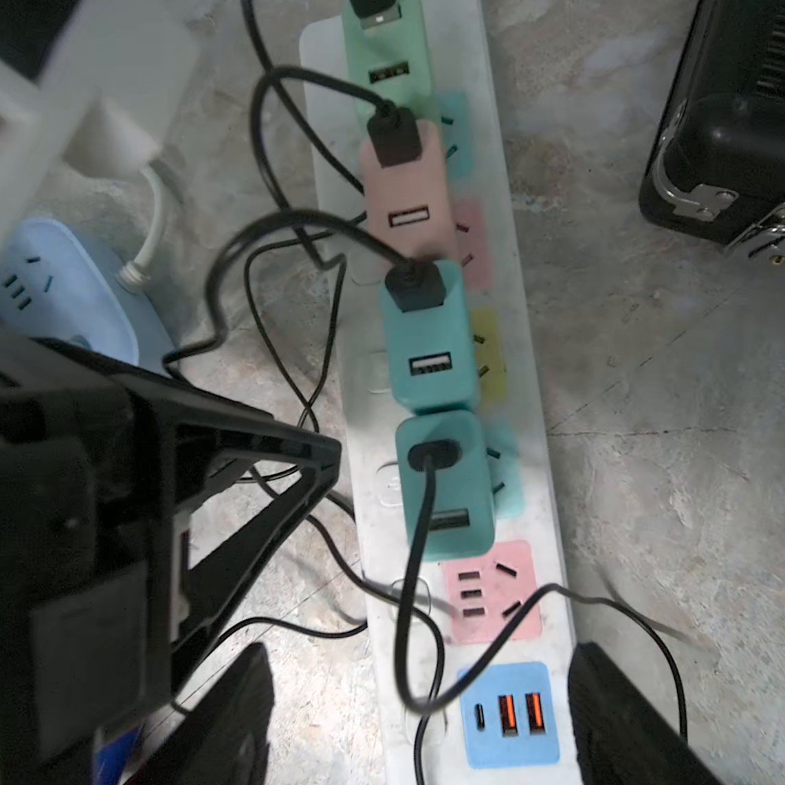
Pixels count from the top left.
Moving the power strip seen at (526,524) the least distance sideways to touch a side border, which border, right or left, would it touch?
right
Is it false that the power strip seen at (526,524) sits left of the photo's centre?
yes
